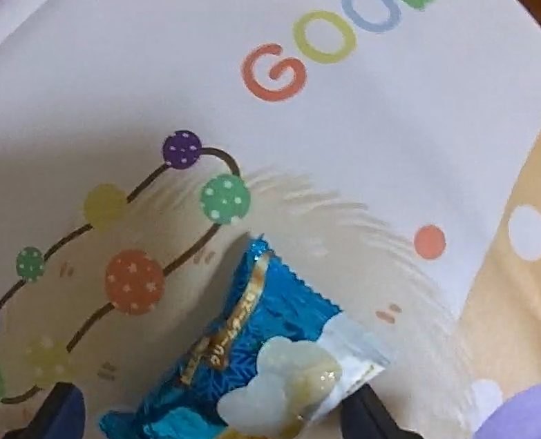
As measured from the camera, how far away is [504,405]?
0.371 ft

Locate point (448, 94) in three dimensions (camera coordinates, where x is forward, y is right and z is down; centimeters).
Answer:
(12.4, 5.8, -4.1)

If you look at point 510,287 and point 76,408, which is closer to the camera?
point 76,408

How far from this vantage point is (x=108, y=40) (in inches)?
5.24

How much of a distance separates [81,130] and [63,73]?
2.6cm

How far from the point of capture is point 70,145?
13.0 centimetres

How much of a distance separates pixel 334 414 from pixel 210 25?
0.130m

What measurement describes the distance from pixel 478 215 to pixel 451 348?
0.136 feet

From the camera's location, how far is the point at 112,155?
0.128 meters

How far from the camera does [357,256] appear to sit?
121 mm

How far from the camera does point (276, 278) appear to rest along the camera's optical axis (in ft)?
0.369

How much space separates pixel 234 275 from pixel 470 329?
74mm

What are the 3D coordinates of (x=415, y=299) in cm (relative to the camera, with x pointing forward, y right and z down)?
(11.9, 4.3, 2.2)

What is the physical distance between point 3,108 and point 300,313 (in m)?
0.130

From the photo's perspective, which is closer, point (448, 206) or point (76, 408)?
point (76, 408)

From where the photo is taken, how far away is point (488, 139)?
0.122 metres

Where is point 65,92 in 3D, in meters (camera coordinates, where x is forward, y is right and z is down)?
(0.132, -0.070, -0.047)

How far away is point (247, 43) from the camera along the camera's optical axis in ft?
0.425

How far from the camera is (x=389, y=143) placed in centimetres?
12.4

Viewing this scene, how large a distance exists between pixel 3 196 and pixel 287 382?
0.379 feet
